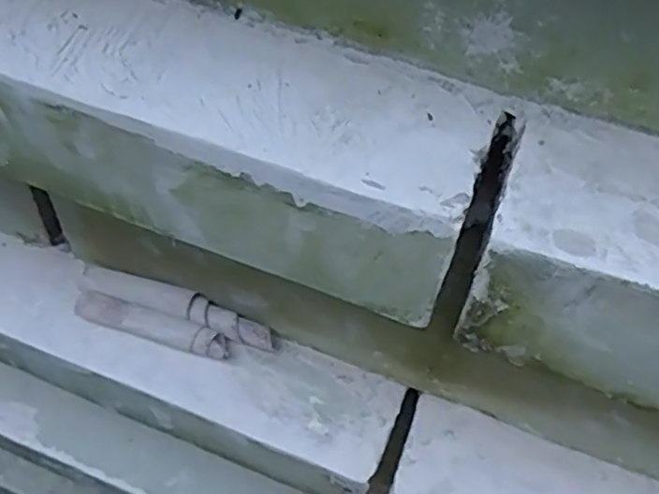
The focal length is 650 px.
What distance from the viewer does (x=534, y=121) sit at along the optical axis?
293mm

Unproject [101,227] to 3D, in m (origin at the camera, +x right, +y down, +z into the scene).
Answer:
(-0.189, -0.016, 0.540)

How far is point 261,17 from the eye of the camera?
0.322 metres

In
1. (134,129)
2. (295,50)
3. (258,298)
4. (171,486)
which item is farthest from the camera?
(171,486)

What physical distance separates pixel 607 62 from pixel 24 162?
11.01 inches

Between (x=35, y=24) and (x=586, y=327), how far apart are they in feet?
0.934

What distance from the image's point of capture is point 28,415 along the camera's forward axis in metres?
0.757

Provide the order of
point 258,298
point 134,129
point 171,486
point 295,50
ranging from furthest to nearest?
point 171,486 → point 258,298 → point 295,50 → point 134,129

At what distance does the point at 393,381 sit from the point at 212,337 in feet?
0.479

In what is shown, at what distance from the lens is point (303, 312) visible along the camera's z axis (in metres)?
0.498

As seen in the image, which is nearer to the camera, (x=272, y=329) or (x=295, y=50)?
(x=295, y=50)

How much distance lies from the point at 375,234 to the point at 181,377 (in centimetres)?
28.5

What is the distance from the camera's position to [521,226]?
251 millimetres

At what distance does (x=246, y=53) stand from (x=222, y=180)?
0.068 meters

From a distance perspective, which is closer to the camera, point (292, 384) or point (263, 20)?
point (263, 20)

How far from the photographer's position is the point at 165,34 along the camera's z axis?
317mm

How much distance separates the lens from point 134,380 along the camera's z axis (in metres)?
0.502

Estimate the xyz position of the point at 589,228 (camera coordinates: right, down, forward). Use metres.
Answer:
(0.101, -0.007, 0.253)

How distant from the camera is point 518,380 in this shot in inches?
17.89

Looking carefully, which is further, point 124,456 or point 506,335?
point 124,456

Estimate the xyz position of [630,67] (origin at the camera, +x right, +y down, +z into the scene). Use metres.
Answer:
(0.125, -0.074, 0.270)

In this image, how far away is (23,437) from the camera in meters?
0.744

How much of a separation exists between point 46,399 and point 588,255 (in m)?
0.700
